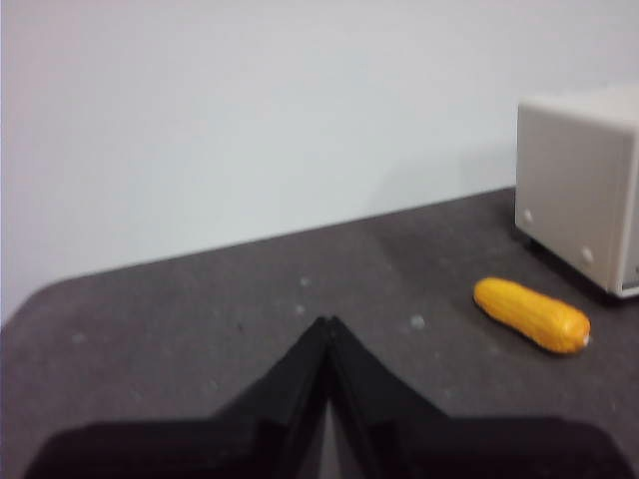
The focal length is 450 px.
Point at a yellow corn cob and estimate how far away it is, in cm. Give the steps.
Pixel: (532, 314)
Edges: (473, 287), (588, 341)
Size in the image = sqrt((588 - 473)^2 + (341 - 287)^2) = 127 px
Real size: about 12.8 cm
Distance from the camera = focal length * real size / size in the image = 450 * 12.8 / 127 = 45.4 cm
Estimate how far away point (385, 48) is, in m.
0.720
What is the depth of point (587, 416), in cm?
36.4
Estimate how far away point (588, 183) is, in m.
0.462
